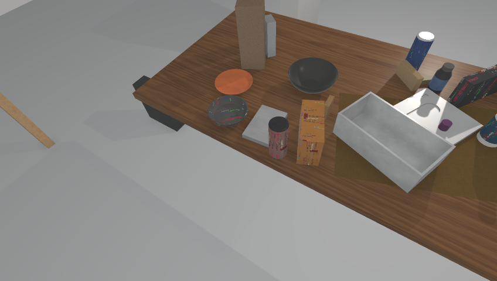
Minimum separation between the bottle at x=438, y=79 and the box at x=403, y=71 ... 3.1 cm
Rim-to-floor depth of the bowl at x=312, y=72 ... 5.8 cm
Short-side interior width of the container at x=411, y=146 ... 12.4 cm
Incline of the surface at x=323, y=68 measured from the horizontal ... 53 deg
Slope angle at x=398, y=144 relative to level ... 0 deg
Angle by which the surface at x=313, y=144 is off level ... 89 deg
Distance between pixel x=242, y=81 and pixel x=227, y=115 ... 17.7 cm
